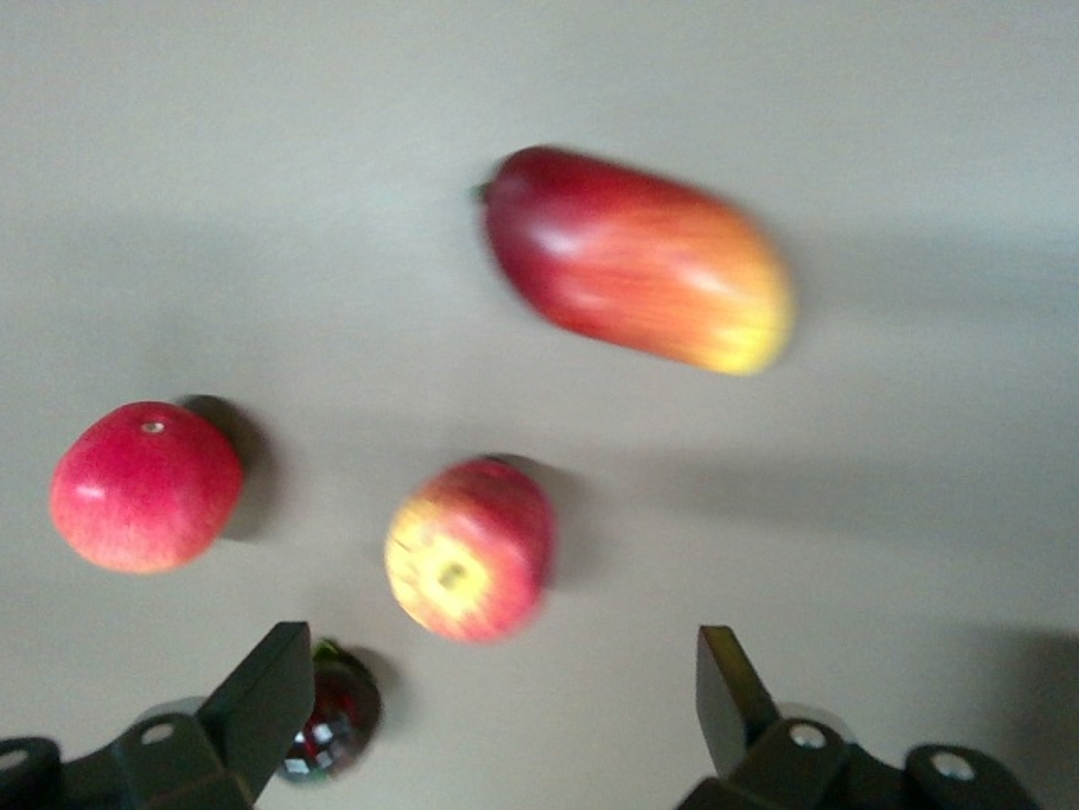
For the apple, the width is 66 mm.
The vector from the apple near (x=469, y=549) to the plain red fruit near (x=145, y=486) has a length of 148 mm.
